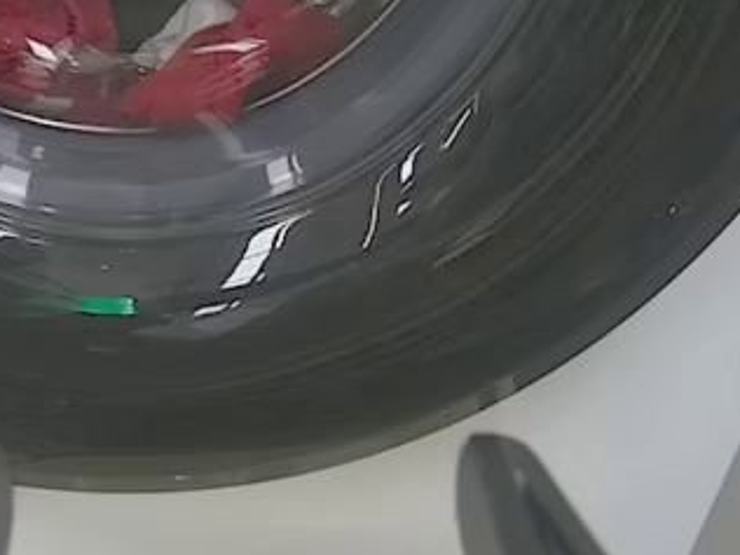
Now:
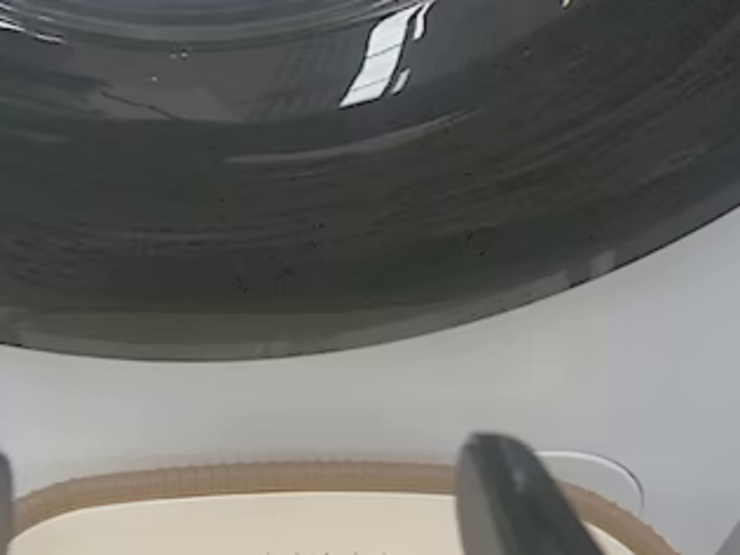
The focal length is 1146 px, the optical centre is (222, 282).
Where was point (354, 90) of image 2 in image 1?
[273, 271]
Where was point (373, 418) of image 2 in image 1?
[321, 542]
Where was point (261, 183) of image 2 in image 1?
[206, 345]
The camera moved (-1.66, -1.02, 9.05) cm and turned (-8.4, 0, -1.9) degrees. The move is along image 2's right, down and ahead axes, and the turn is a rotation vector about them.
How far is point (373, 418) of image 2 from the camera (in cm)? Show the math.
Match in image 1: (321, 542)
Lens distortion: small
With the camera's turn undone = (321, 542) rotated by (8.4, 0, 1.9) degrees = (313, 373)
Parallax in x = 313 - 373 = -60 px
Pixels from centre = 313 - 222 = 91 px
Depth = (focal length · move right - pixels from centre · move ahead) / parallax = (1146 · (-1.66) - 91 · 9.05) / (-60) = (-1902.36 - 823.55) / (-60) = -2725.91 / (-60) = 45.4 cm
